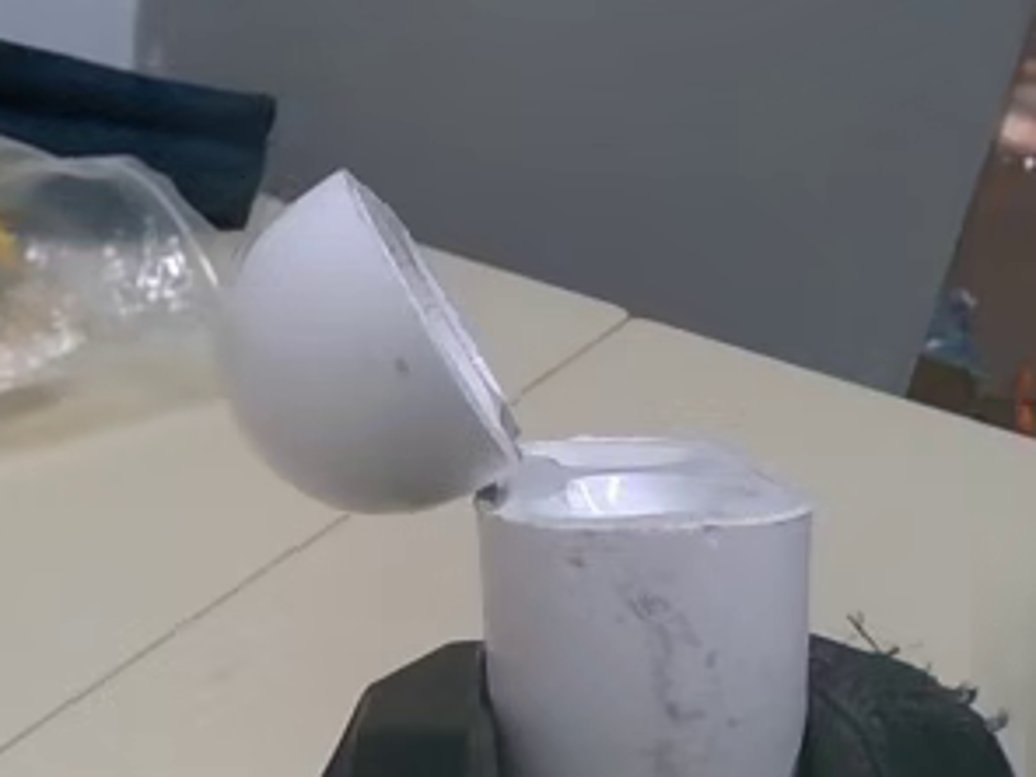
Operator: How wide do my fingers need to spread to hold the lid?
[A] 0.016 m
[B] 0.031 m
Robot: [A] 0.016 m
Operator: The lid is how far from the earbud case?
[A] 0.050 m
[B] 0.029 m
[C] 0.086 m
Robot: [B] 0.029 m
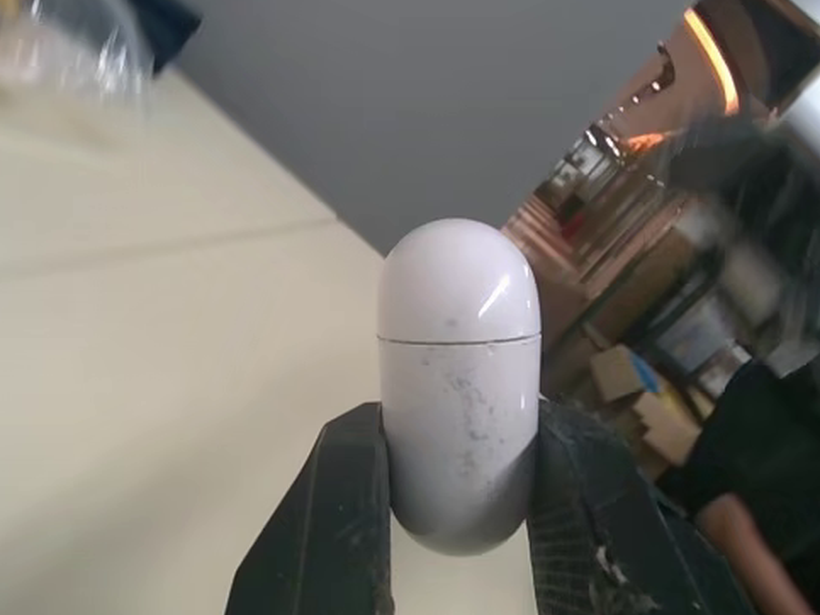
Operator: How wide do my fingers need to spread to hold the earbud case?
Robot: 0.020 m
